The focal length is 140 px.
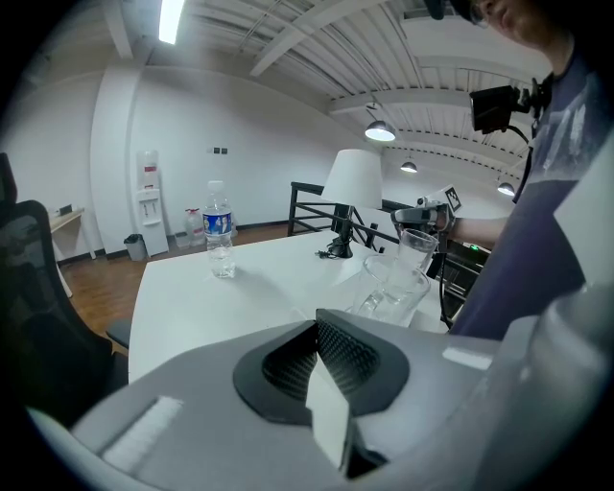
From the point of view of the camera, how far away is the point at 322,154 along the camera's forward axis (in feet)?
8.96

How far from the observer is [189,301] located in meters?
0.24

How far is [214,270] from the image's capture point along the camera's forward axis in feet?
1.05

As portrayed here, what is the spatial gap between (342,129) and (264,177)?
2.12 meters

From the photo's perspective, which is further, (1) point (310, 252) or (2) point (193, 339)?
(1) point (310, 252)

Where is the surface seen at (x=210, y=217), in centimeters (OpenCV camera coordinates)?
(-20.8, -5.2, 26.4)

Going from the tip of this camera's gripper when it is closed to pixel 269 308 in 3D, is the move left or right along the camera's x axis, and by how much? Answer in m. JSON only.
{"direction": "left", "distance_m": 0.094}

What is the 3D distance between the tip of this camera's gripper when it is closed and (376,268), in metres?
0.12

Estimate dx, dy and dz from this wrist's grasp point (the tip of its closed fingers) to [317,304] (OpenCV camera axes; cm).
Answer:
(0.1, 4.0, 9.6)

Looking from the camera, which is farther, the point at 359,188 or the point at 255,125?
the point at 255,125

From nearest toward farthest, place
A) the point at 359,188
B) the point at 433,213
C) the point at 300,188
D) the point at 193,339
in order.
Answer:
the point at 193,339
the point at 433,213
the point at 359,188
the point at 300,188

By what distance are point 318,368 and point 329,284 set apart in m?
0.22

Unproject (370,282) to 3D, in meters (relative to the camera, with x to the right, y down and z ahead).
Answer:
(0.060, 0.041, 0.138)

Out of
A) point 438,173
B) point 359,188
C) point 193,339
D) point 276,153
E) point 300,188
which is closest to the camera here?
point 193,339

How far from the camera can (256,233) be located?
7.900 feet

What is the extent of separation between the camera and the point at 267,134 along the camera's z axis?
1967 mm

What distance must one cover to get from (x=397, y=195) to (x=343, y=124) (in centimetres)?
241.9

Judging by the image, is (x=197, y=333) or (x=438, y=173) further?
(x=438, y=173)

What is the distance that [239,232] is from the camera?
91.56 inches

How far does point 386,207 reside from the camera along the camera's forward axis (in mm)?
869

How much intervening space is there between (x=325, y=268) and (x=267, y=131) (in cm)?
250.0

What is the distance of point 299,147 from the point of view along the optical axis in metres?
2.38

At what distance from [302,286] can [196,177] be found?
2276mm

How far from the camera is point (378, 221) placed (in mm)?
3434

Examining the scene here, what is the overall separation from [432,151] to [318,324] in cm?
499.8

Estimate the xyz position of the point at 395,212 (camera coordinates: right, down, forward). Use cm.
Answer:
(17.6, -6.2, 27.3)

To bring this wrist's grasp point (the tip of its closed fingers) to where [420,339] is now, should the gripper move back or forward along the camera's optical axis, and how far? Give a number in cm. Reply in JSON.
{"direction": "back", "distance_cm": 5.9}
